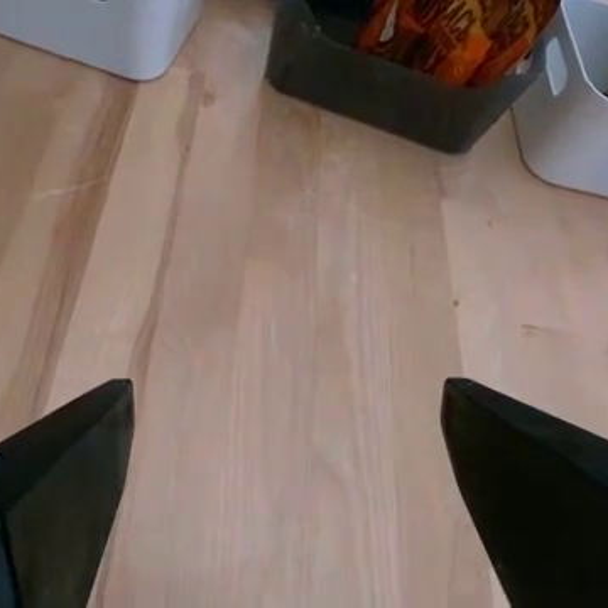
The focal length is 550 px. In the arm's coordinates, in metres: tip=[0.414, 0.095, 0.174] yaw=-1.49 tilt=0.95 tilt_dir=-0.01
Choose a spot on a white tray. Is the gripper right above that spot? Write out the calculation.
White tray: pixel (578, 152)
Going straight down, the gripper lands at: (210, 555)
Error right in the picture ~ 0.266 m
Error up in the picture ~ 0.278 m
Picture right, in the arm's axes = (cos(yaw), sin(yaw)) = (cos(-1.49), sin(-1.49)) = (0.081, -0.997)
Picture up, in the arm's axes = (-sin(yaw), cos(yaw)) = (0.997, 0.081)
Move = error right * picture right + error up * picture up = 0.266 * (0.081, -0.997) + 0.278 * (0.997, 0.081) = (0.299, -0.243) m
New position = tip + move = (0.414, 0.095) + (0.299, -0.243) = (0.713, -0.148) m
Distance to move = sqrt(0.299**2 + (-0.243)**2) = 0.385 m
Lined up (within 0.02 m)? 0.385 >= 0.02, so no
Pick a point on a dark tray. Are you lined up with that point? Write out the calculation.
Dark tray: pixel (335, 76)
Going straight down, the gripper lands at: (210, 555)
Error right in the picture ~ 0.080 m
Error up in the picture ~ 0.325 m
Picture right, in the arm's axes = (cos(yaw), sin(yaw)) = (cos(-1.49), sin(-1.49)) = (0.081, -0.997)
Picture up, in the arm's axes = (-sin(yaw), cos(yaw)) = (0.997, 0.081)
Move = error right * picture right + error up * picture up = 0.080 * (0.081, -0.997) + 0.325 * (0.997, 0.081) = (0.331, -0.053) m
New position = tip + move = (0.414, 0.095) + (0.331, -0.053) = (0.745, 0.042) m
Distance to move = sqrt(0.331**2 + (-0.053)**2) = 0.335 m
Lined up (within 0.02 m)? 0.335 >= 0.02, so no
